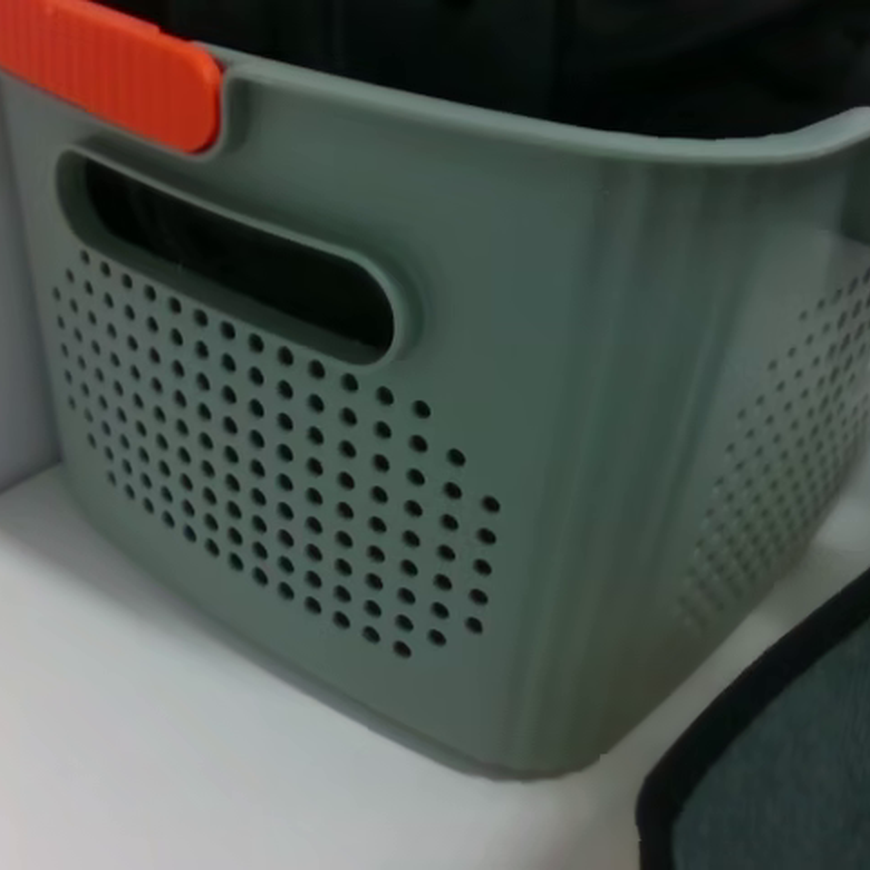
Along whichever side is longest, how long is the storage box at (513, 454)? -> around 294 mm
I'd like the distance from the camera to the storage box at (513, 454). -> around 263 mm
